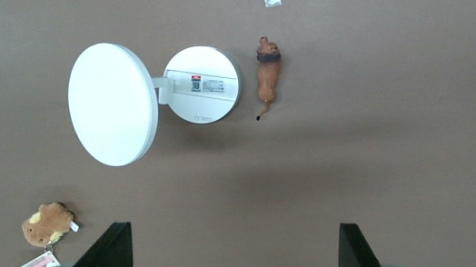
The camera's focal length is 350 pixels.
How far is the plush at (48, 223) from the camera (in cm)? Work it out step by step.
Actual size ≈ 8.3 cm
Endpoints: (29, 243), (65, 207)
Size in pixels = sqrt((65 - 29)^2 + (243 - 207)^2) = 51 px
Depth = focal length * actual size / size in pixels = 350 * 8.3 / 51 = 57.0 cm
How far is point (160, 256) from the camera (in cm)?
61.0
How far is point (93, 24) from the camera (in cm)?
57.0
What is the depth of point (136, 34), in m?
0.565
